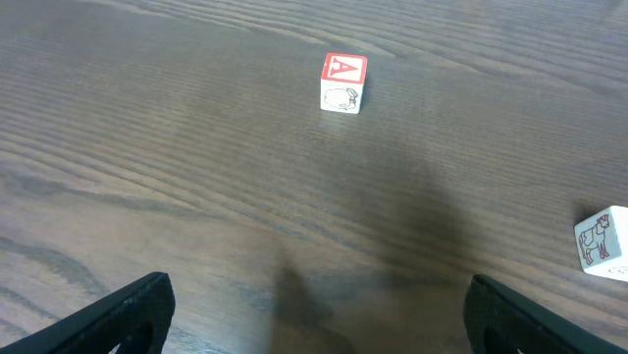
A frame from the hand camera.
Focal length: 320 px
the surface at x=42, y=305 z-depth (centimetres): 18
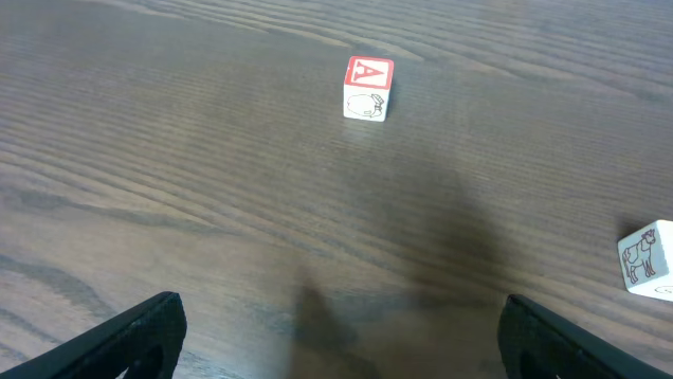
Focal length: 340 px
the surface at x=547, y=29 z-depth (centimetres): 30
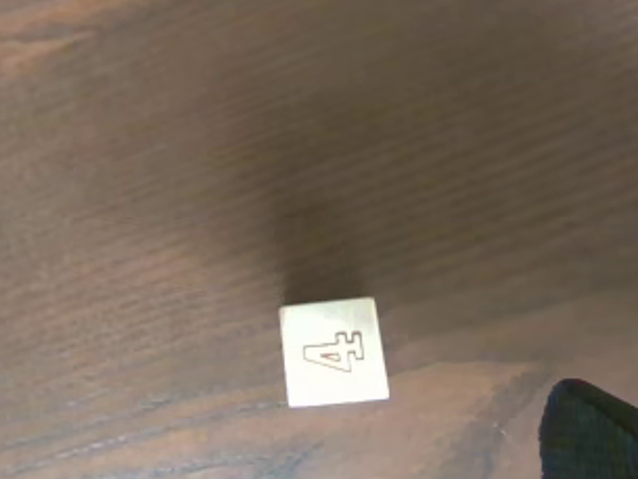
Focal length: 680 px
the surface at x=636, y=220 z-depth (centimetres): 25
